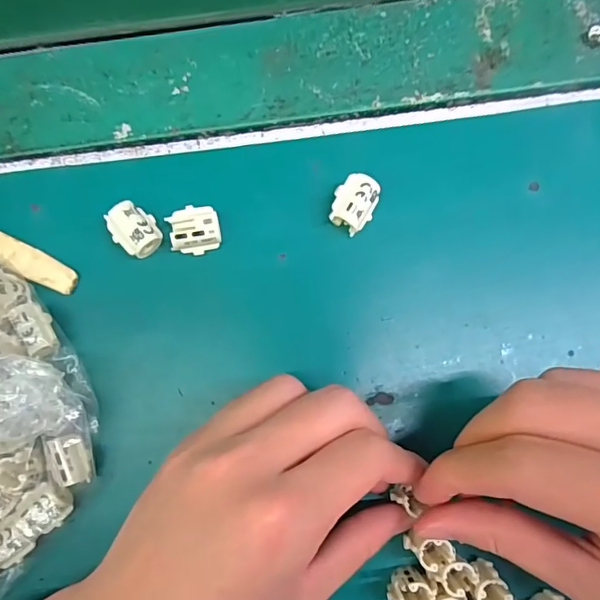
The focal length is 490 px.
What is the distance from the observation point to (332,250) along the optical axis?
0.233 m

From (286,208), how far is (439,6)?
0.376 ft

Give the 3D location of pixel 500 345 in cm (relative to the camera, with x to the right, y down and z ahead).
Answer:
(9.1, 2.2, 22.8)

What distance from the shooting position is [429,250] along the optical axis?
0.233 m

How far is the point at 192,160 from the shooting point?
0.237 m

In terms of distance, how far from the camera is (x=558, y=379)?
0.170 metres

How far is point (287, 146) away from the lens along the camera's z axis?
23.9cm

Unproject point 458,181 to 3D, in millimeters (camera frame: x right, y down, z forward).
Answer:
(72, -52, 238)

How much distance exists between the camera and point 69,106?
236mm

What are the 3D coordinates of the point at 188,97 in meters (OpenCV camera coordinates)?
(-0.052, -0.091, 0.239)

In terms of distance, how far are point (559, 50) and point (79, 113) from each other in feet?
0.723

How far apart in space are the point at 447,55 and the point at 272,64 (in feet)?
0.261

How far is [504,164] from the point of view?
24.0cm

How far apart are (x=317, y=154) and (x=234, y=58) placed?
0.059 metres

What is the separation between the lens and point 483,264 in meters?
0.234

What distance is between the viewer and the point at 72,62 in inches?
9.45

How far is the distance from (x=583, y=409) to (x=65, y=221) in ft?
0.721
